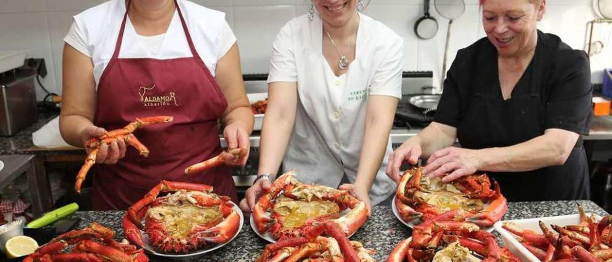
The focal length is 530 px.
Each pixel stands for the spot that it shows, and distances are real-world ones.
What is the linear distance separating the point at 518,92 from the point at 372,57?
23.3 inches

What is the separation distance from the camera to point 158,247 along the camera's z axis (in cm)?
151

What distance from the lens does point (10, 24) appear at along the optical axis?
3.60 m

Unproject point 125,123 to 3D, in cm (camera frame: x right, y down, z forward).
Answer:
(-70, -3, 206)

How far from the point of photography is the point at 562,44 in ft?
6.64

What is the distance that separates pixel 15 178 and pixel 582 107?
1.93 meters

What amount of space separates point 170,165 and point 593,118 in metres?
2.67

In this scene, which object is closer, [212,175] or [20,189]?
[20,189]

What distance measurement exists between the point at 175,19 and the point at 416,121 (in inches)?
63.8

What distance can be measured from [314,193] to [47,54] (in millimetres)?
2741

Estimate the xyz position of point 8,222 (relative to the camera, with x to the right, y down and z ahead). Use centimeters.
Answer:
(-91, 28, 163)

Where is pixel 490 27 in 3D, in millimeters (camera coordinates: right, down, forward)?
(670, -375, 1926)

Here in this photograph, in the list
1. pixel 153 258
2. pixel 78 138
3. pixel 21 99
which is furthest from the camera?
pixel 21 99

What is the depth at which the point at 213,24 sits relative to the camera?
2.11 m

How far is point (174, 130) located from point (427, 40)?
2215mm

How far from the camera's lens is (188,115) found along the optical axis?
6.84ft

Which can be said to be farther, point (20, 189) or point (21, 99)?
point (21, 99)

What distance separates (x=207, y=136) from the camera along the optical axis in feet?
7.07

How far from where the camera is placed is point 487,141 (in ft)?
6.92

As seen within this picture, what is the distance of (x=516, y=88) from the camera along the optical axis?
204 cm

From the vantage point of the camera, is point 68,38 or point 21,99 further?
point 21,99

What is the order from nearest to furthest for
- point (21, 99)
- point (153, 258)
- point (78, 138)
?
point (153, 258), point (78, 138), point (21, 99)

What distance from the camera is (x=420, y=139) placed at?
2.09 m
